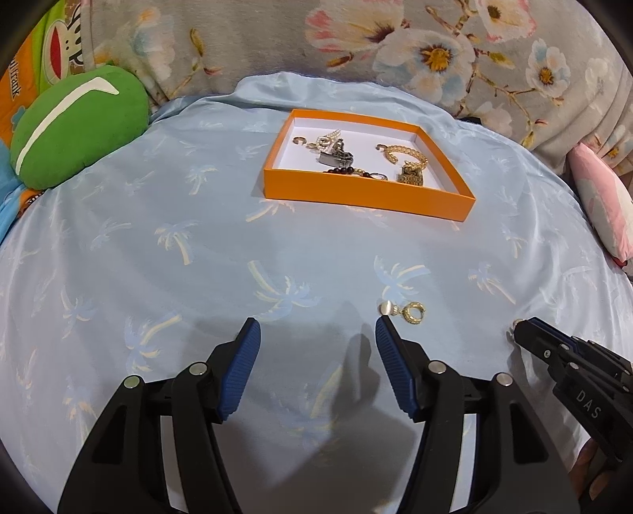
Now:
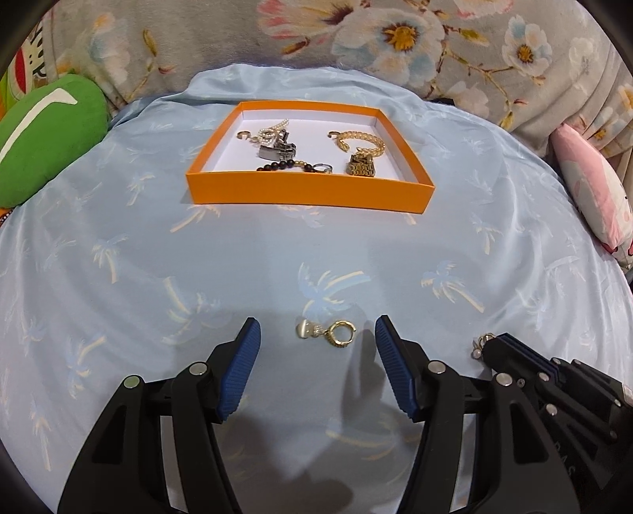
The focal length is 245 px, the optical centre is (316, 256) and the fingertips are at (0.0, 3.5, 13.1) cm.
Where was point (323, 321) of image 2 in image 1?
[399, 302]
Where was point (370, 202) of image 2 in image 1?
[422, 209]
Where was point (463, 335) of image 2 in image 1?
[500, 321]
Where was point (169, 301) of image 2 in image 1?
[255, 283]
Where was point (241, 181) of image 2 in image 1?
[313, 180]
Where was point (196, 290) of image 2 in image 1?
[283, 273]
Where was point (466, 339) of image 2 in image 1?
[502, 324]
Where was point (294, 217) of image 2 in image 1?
[362, 217]
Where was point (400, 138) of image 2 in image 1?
[441, 154]
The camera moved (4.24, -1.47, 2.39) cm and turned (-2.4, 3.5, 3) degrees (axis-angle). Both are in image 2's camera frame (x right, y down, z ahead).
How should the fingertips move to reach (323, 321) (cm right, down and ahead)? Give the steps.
Same point in image 1: (399, 302)
Lens distortion: too large to triangulate
Depth by eye: about 13.4 cm
Right of the camera = (x - centre x) * depth / focal length = (323 - 316) * 13.4 / 245 = 0.4 cm
Down from the camera = (y - centre y) * depth / focal length = (321 - 256) * 13.4 / 245 = 3.6 cm
Offset = (right, down, depth) - fingertips = (0.4, 3.6, 13.4) - (0.0, 3.5, 13.1) = (0.4, 0.1, 0.3) cm
Would the fingertips close on that exact spot? yes
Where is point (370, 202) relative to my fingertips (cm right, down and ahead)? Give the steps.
Same point in image 1: (422, 209)
Lens distortion: too large to triangulate
Depth by eye: about 19.6 cm
Right of the camera: about 4.5 cm
Down from the camera: about -4.5 cm
Offset = (right, down, depth) - fingertips = (4.5, -4.5, 19.6) - (0.0, 3.5, 13.1) = (4.5, -8.0, 6.5) cm
Would the fingertips close on that exact spot? no
